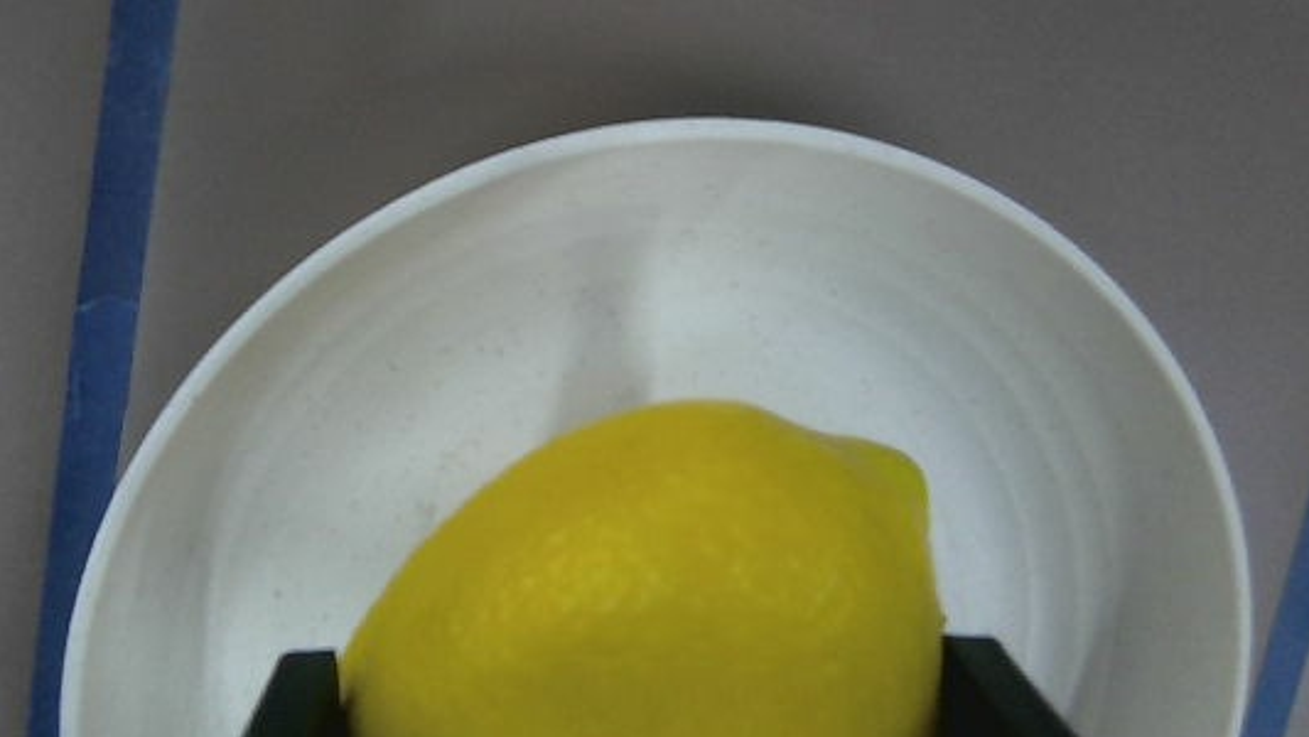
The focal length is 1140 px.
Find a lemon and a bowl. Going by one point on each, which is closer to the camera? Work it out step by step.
Lemon: pixel (659, 652), depth ≈ 13.9 cm
Bowl: pixel (828, 278), depth ≈ 19.7 cm
Depths: 13.9 < 19.7
Answer: lemon
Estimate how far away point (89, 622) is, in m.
0.170
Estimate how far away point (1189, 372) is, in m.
0.218
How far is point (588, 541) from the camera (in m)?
0.143
